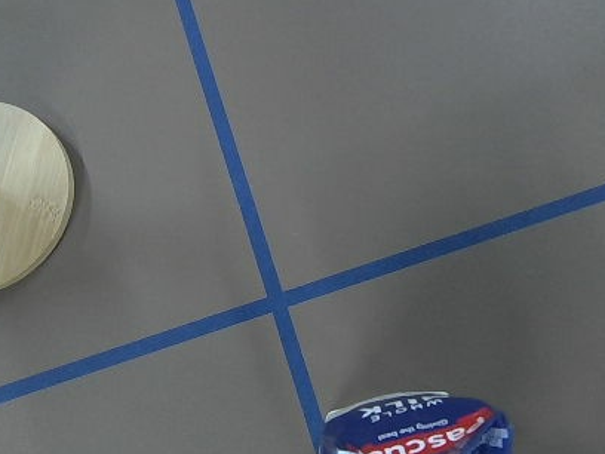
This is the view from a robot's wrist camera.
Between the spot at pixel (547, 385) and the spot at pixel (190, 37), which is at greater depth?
The spot at pixel (190, 37) is more distant.
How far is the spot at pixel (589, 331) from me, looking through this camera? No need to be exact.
About 41cm from the camera.
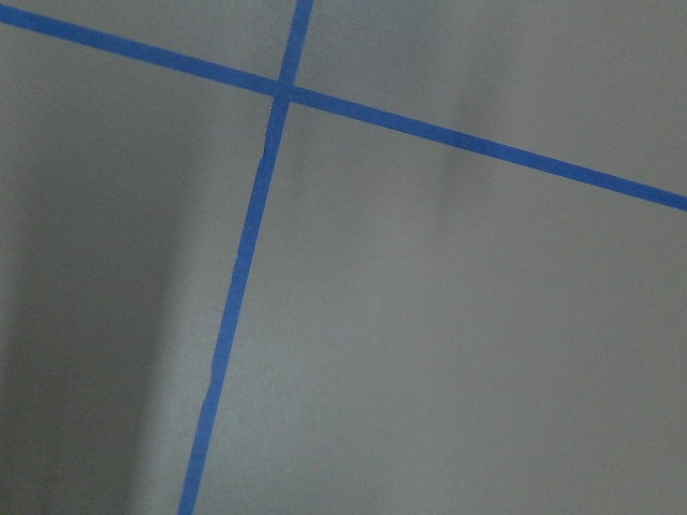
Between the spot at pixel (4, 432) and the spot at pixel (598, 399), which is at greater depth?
The spot at pixel (598, 399) is more distant.
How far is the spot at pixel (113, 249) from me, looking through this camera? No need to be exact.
About 30cm from the camera.
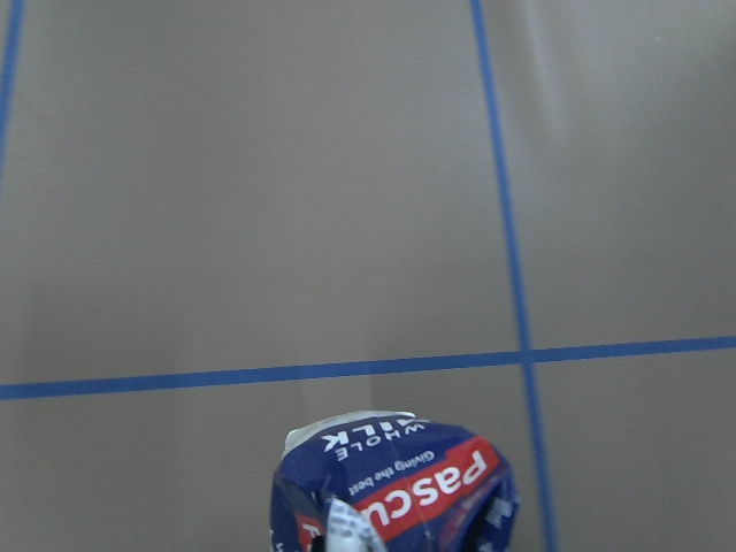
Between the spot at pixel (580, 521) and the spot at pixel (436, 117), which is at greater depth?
The spot at pixel (436, 117) is more distant.
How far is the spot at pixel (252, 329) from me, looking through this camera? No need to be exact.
About 39cm from the camera.
